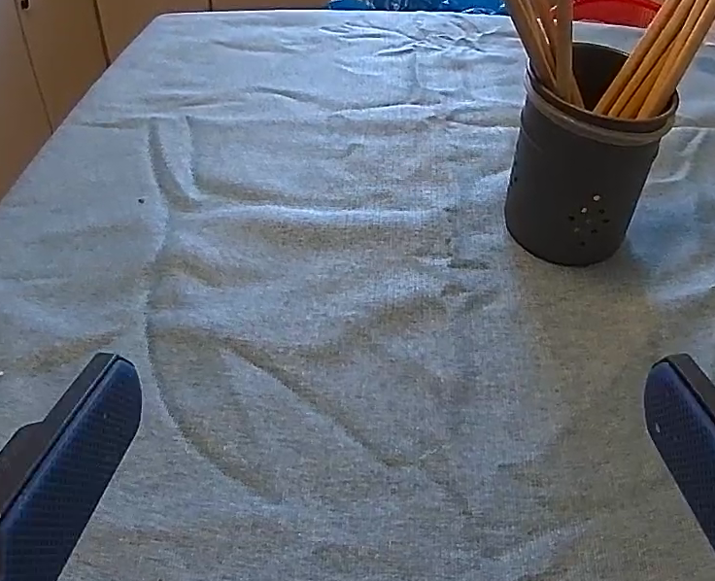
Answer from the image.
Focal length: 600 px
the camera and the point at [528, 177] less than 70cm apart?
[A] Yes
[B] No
A

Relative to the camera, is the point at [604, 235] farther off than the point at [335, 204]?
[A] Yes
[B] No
B

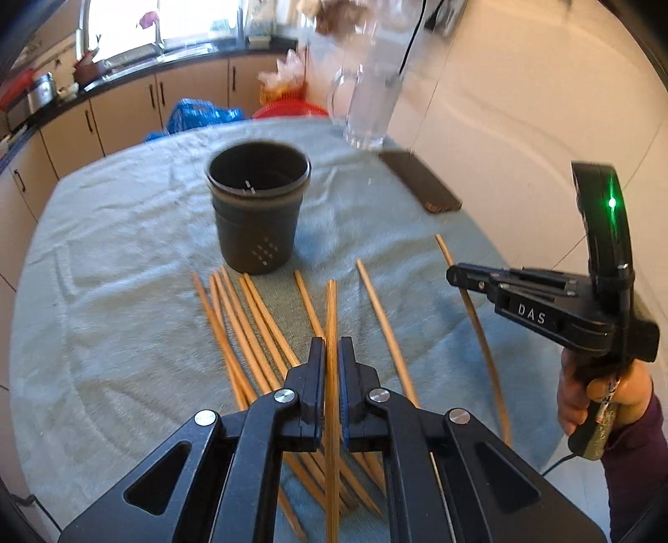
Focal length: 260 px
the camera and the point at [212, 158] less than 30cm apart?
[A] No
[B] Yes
B

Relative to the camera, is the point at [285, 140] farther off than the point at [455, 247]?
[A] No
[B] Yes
B

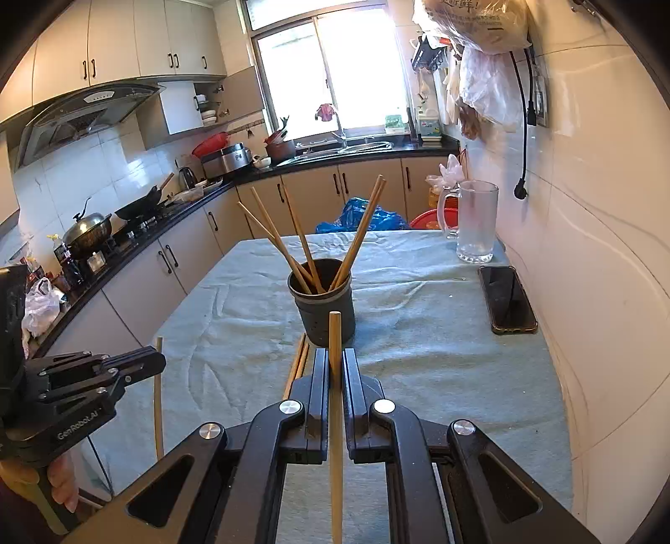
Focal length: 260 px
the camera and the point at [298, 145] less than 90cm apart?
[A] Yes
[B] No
B

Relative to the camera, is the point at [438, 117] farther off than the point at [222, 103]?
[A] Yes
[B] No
B

